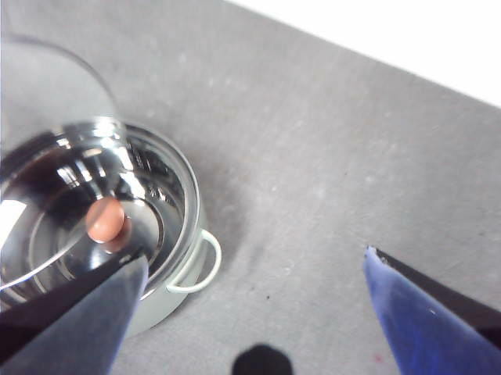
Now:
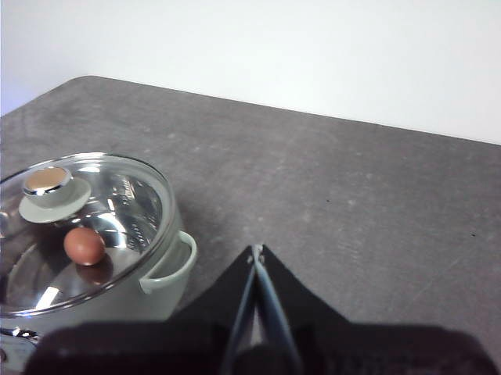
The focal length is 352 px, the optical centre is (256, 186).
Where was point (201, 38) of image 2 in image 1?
out of view
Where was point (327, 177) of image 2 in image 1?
[349, 143]
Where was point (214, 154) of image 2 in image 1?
[229, 94]
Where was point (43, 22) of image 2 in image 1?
out of view
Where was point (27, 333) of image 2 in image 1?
hidden
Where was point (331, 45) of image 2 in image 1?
out of view
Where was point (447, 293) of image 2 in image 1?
hidden
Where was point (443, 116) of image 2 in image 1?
[489, 81]
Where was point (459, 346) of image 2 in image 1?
on the gripper
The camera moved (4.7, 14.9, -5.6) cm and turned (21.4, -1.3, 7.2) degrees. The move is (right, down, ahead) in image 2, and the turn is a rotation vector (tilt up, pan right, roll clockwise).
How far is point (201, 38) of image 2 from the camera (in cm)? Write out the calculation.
Match in image 1: out of view, so can't triangulate
Depth ~ 83.9 cm
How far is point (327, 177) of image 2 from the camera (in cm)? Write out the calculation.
Match in image 1: (349, 143)
Lens distortion: small
Without the rotation = (349, 143) rotated by (-21.4, 1.3, -7.2) degrees = (362, 264)
Parallax in y = 264 - 177 = 87 px
Pixels from centre = 264 - 186 = 78 px
Depth = (focal length * move down - pixels from centre * move ahead) / parallax = (352 * 14.9 - 78 * (-5.6)) / 87 = (5244.8 - (-436.8)) / 87 = 5681.6 / 87 = 65.3 cm
